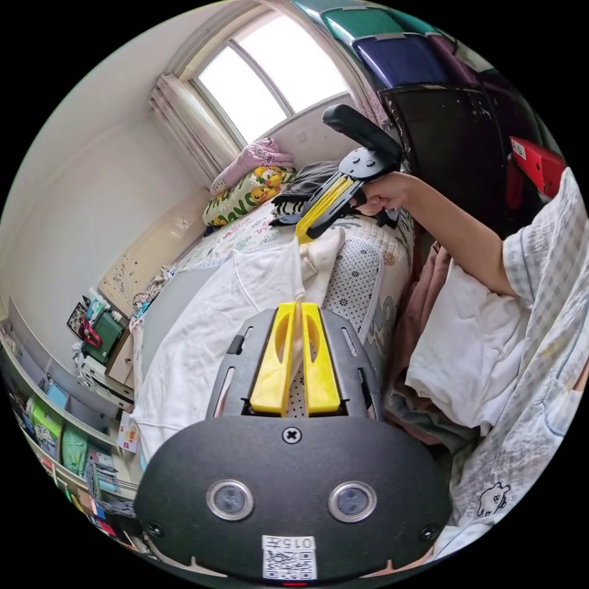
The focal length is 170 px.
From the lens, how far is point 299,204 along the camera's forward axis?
55.6 cm

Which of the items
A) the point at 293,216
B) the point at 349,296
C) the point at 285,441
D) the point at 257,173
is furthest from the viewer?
the point at 257,173

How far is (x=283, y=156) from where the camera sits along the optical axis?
59.41 inches

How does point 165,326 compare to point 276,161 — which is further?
point 276,161

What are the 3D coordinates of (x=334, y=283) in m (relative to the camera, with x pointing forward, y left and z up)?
(0.305, -0.068, 0.030)

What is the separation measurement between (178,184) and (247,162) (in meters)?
1.738

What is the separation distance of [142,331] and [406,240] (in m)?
1.660

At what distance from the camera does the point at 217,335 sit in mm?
320

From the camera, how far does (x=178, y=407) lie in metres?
0.235

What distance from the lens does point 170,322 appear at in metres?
0.640

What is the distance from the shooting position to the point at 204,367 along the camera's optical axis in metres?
0.279

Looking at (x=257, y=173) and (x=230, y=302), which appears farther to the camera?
(x=257, y=173)

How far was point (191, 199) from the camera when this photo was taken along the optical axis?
7.439ft

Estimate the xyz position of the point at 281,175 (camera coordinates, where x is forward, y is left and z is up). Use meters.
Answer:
(1.506, 0.154, 1.279)

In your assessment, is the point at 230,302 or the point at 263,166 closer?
the point at 230,302

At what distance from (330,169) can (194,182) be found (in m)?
2.922

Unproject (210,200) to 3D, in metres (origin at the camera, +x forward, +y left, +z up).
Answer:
(1.915, 1.151, 1.322)

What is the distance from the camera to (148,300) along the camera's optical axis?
1509 millimetres

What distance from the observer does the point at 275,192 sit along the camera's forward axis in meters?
1.482

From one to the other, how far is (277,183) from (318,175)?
1166mm

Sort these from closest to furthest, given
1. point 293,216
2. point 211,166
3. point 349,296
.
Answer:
1. point 349,296
2. point 293,216
3. point 211,166

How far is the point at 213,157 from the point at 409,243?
8.994 ft

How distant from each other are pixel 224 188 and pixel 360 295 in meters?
2.154
